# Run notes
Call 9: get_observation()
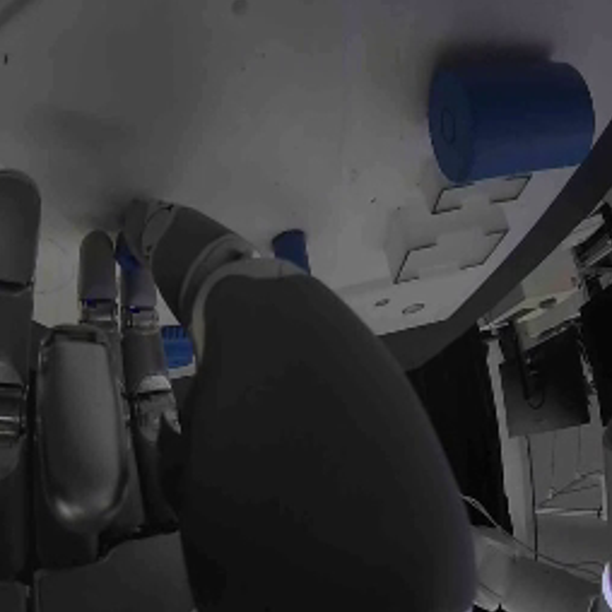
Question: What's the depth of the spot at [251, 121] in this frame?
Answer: 9.4 centimetres

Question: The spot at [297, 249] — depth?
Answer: 15.0 centimetres

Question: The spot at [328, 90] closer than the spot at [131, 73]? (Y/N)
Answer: N

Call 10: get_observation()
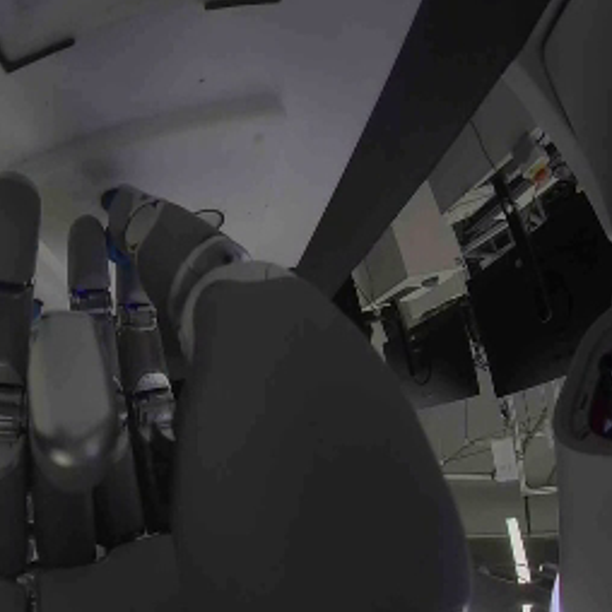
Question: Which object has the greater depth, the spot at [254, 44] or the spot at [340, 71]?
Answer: the spot at [340, 71]

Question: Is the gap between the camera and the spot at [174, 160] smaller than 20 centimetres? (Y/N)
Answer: Y

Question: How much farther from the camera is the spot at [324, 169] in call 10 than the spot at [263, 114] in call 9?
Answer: 8.3 centimetres

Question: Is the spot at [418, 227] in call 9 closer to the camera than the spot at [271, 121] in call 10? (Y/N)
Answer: N

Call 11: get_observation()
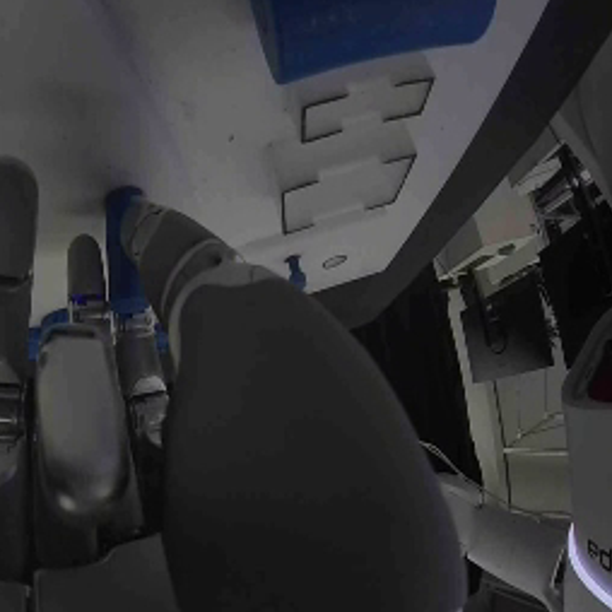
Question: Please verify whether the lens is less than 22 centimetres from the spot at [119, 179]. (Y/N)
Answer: Y

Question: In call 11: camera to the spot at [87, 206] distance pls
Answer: 10.6 centimetres

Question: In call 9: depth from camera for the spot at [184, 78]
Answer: 7.5 centimetres

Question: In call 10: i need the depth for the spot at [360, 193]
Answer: 22.1 centimetres

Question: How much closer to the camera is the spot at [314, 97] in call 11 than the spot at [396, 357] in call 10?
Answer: 161.5 centimetres

